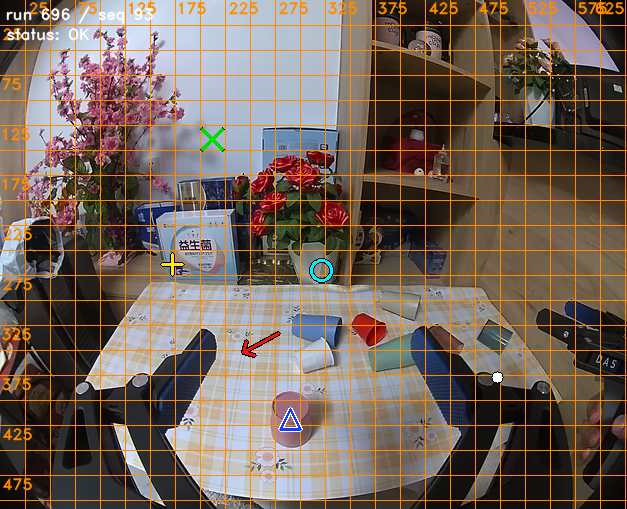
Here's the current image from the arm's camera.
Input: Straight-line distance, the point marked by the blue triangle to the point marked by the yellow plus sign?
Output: I get 68.8 centimetres.
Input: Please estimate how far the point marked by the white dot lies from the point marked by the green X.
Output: That's roughly 121.5 centimetres.
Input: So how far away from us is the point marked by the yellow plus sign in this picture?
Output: It's about 74.6 centimetres away.
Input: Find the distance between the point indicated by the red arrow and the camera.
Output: The point indicated by the red arrow sits about 49.6 centimetres away.
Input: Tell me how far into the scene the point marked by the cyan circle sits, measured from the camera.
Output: Estimated at 70.8 centimetres.
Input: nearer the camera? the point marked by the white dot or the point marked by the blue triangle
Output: The closer one is the point marked by the blue triangle.
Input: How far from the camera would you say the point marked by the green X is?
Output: It's roughly 82.0 centimetres from the lens.
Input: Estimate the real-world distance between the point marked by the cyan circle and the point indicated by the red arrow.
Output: It's about 33.0 centimetres.
